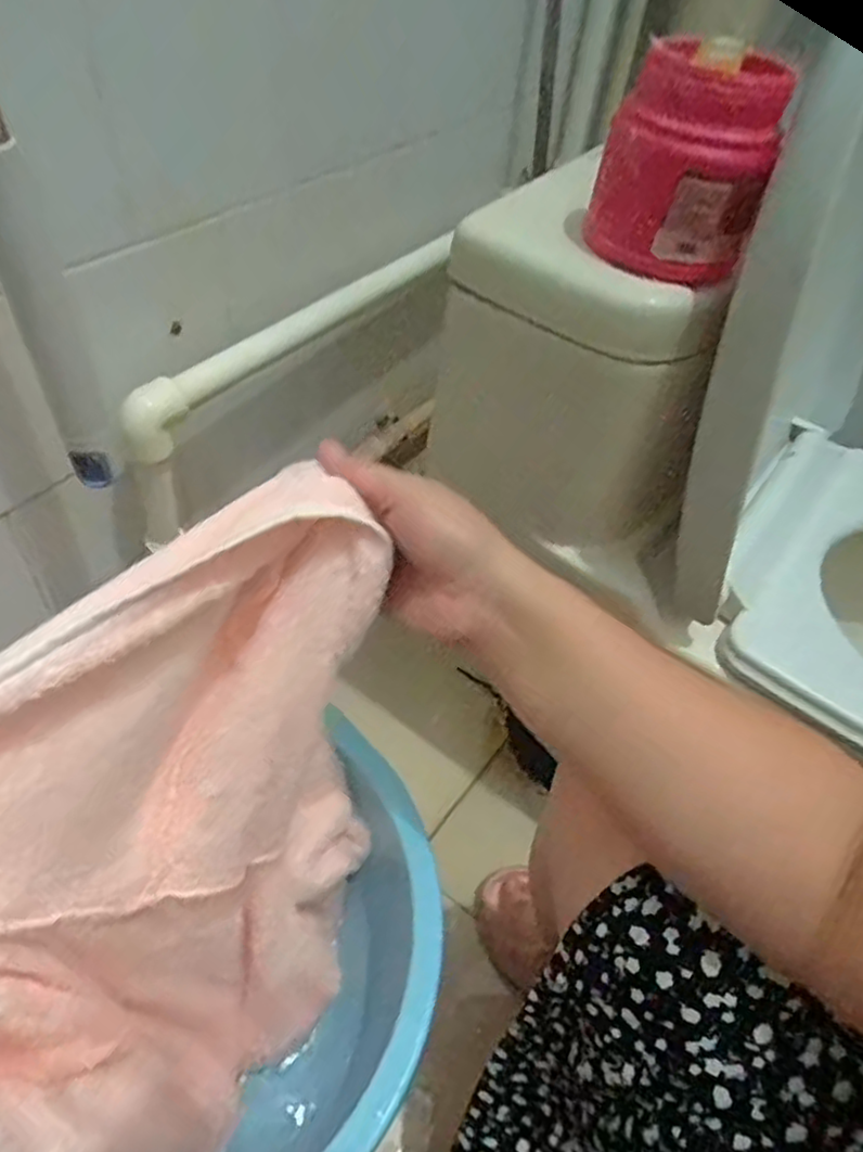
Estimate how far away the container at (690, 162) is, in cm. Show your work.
Opposite edges: (725, 42), (647, 278)
Actual span ≈ 15.3 cm
Apparent span = √((725 − 647)² + (278 − 42)²) = 249 px
Focal length ≈ 730 px
Distance = focal length × actual span / apparent span = 730 × 15.3 / 249 = 44.9 cm
